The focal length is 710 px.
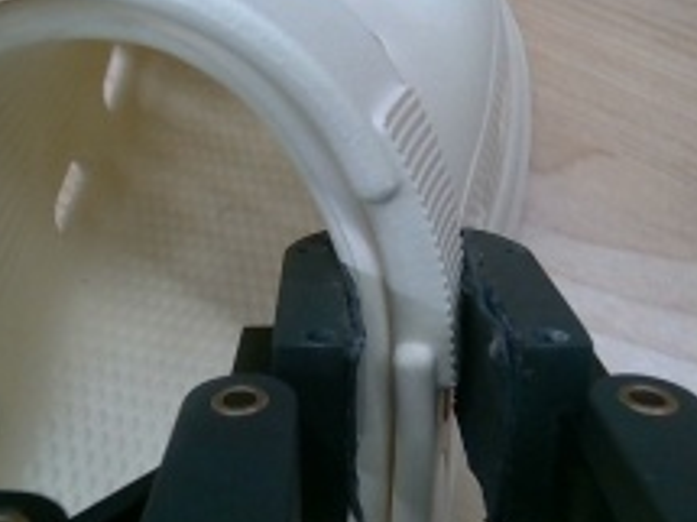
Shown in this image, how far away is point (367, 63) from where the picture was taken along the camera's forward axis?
0.085 meters

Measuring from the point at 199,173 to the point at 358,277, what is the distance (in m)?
0.111

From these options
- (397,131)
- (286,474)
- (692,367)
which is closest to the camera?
(286,474)

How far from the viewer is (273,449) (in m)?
0.064

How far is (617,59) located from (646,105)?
0.051 feet

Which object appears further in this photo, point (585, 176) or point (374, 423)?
point (585, 176)

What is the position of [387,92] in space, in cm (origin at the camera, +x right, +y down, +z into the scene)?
(0.5, -2.0, 8.4)

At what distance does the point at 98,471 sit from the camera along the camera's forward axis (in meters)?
0.165

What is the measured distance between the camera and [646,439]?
0.213ft

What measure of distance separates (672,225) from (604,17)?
0.207 ft

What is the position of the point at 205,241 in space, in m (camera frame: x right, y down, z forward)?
(-0.037, -0.005, 0.184)

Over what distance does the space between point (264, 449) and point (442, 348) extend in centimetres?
3.1

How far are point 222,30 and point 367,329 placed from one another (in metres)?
0.039

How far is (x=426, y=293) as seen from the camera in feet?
0.280

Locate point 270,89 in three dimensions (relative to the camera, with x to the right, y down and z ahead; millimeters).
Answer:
(-9, -19, 79)

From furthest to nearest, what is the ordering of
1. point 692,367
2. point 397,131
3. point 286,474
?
point 692,367 → point 397,131 → point 286,474

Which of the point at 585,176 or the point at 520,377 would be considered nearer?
the point at 520,377

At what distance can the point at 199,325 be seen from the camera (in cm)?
17.8

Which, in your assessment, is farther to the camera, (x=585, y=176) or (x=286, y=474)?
(x=585, y=176)

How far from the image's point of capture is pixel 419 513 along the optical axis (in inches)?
3.54

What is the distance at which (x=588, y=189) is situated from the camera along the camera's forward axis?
0.182 meters

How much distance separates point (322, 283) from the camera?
3.47 inches
